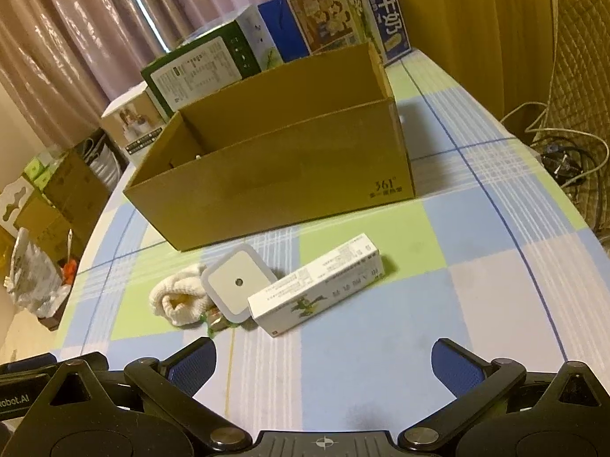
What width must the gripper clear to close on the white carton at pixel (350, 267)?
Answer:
I'd say 45 millimetres.
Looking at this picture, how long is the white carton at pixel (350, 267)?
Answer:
around 125 millimetres
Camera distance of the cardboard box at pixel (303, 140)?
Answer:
Roughly 301 millimetres.
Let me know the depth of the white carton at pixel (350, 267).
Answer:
Somewhere near 289 millimetres.
